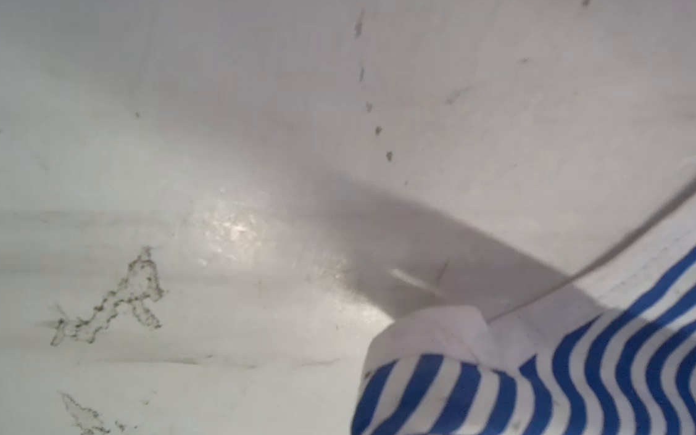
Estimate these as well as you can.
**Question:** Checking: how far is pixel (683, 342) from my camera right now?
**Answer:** roughly 11.1 centimeters

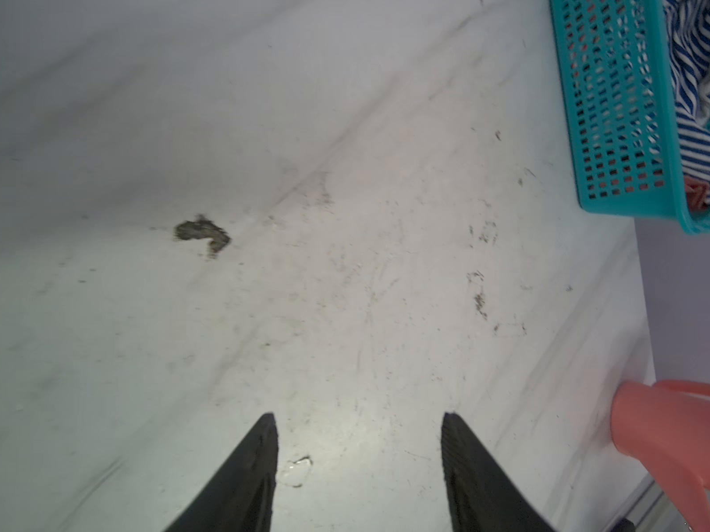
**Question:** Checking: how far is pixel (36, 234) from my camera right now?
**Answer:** roughly 16.4 centimeters

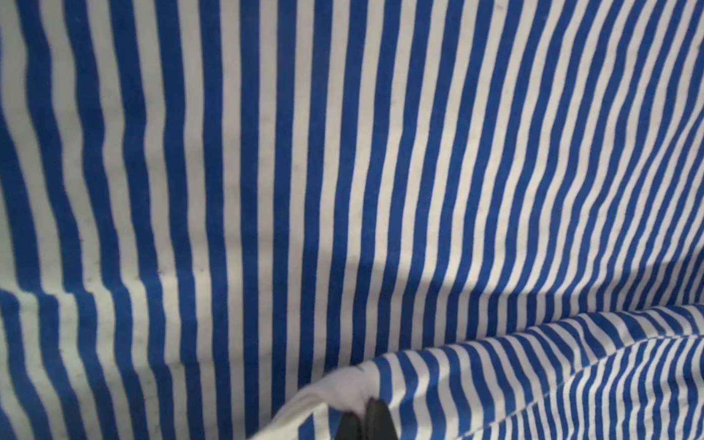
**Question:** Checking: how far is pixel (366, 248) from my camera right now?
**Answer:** roughly 12.4 centimeters

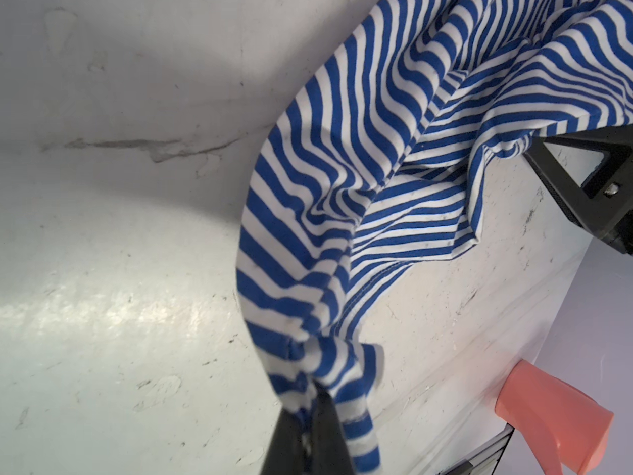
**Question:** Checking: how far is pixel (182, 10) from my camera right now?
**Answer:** roughly 10.4 centimeters

